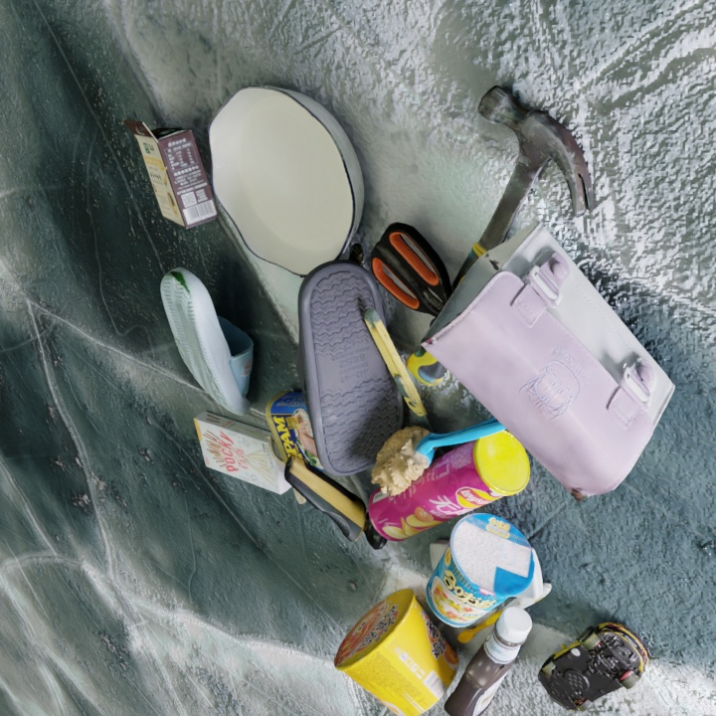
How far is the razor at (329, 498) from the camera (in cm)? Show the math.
Edges: (288, 459), (383, 545)
Actual size parallel to the image plane ≈ 15.8 cm
Size in pixels = √((383 - 288)² + (545 - 459)²) = 128 px
Focal length ≈ 910 px
Distance = focal length × actual size / size in pixels = 910 × 15.8 / 128 = 112.3 cm
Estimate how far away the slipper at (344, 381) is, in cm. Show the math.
Edges: (331, 262), (365, 470)
Actual size parallel to the image plane ≈ 23.6 cm
Size in pixels = √((365 - 331)² + (470 - 262)²) = 211 px
Distance = focal length × actual size / size in pixels = 910 × 23.6 / 211 = 101.8 cm
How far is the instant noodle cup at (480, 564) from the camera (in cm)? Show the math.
Edges: (505, 520), (453, 627)
Actual size parallel to the image plane ≈ 13.1 cm
Size in pixels = √((505 - 453)² + (627 - 520)²) = 119 px
Distance = focal length × actual size / size in pixels = 910 × 13.1 / 119 = 100.2 cm
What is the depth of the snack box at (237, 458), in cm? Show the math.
Edges: (194, 418), (289, 490)
Actual size parallel to the image plane ≈ 16.8 cm
Size in pixels = √((289 - 194)² + (490 - 418)²) = 119 px
Distance = focal length × actual size / size in pixels = 910 × 16.8 / 119 = 128.5 cm
